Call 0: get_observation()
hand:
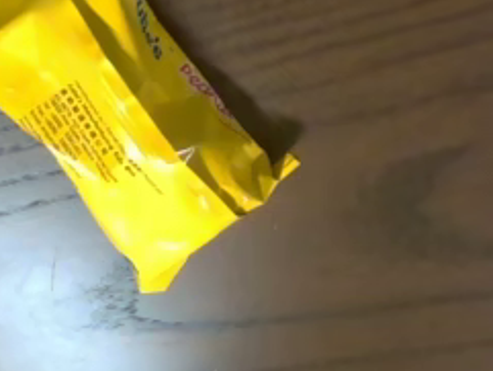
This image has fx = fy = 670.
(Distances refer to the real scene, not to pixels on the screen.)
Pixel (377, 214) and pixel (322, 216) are 1.8 centimeters apart.
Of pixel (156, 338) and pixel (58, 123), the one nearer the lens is pixel (58, 123).
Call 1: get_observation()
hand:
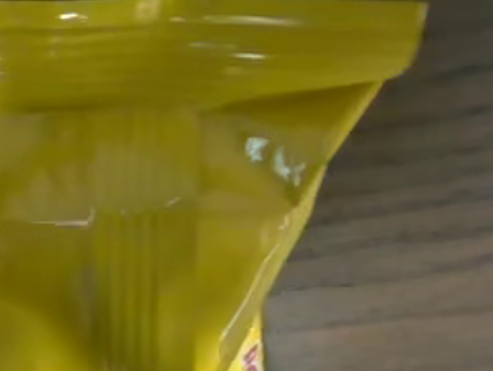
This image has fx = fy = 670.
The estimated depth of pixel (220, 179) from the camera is 8.0 centimeters.
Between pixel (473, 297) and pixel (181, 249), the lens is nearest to pixel (181, 249).
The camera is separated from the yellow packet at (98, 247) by 7.6 centimeters.
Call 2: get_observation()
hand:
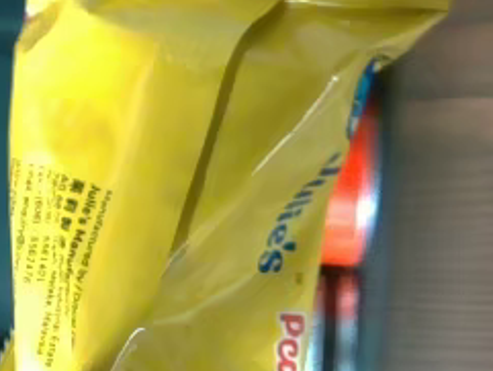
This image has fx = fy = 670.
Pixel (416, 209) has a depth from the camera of 27.5 centimeters.
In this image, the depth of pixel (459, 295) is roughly 28.0 centimeters.
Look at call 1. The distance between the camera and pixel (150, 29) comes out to 7.5 centimeters.
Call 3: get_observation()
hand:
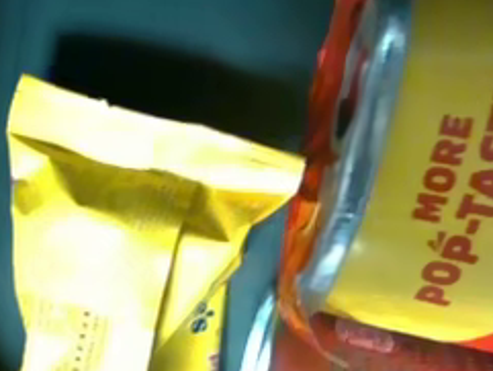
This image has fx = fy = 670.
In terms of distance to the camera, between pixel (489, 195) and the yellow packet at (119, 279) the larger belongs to the yellow packet at (119, 279).
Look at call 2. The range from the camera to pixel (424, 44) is 26.5 centimeters.
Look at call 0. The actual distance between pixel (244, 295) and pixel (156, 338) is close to 3.5 centimeters.
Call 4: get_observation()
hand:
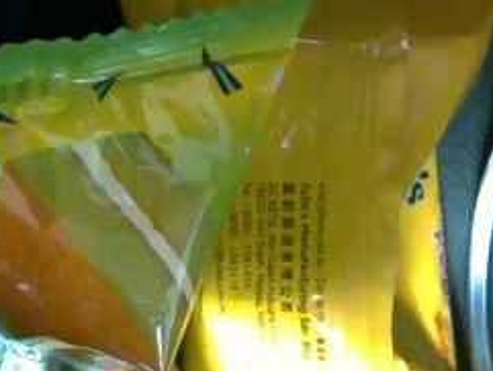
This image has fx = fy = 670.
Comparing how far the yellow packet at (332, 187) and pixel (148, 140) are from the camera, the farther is the yellow packet at (332, 187).
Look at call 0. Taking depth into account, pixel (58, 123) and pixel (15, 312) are 8.7 centimeters apart.
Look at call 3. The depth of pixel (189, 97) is 16.0 centimeters.
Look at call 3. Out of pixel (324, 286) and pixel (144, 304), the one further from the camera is pixel (144, 304).
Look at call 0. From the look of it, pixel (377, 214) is 23.3 centimeters from the camera.
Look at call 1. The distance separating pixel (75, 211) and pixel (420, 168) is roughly 5.2 centimeters.
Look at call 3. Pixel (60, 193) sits 14.0 centimeters from the camera.
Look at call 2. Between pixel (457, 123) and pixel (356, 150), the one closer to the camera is pixel (356, 150).
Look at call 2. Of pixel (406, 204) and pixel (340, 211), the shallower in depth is pixel (340, 211).
